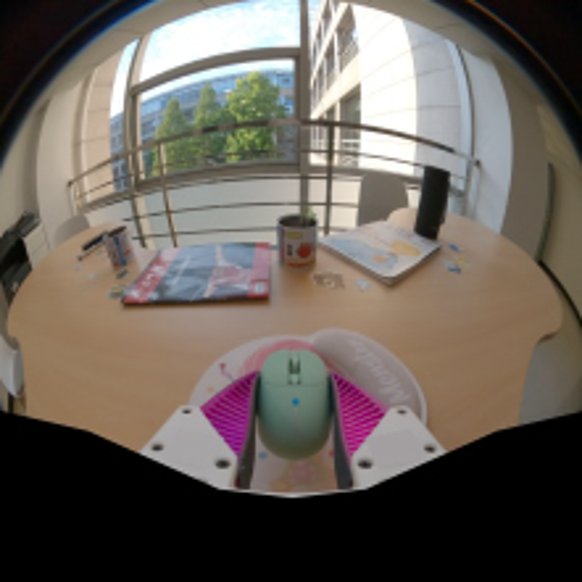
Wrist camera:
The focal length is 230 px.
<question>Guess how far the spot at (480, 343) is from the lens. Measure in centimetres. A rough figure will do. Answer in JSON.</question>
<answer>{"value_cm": 26}</answer>
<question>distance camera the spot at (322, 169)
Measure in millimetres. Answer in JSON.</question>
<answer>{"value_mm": 1550}</answer>
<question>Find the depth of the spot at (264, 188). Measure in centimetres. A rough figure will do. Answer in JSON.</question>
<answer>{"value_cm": 164}</answer>
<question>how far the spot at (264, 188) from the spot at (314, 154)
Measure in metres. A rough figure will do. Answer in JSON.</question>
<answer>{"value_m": 0.47}</answer>
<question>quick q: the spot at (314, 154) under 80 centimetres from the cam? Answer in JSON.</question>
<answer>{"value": false}</answer>
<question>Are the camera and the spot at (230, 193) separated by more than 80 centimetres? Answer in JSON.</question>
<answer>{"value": true}</answer>
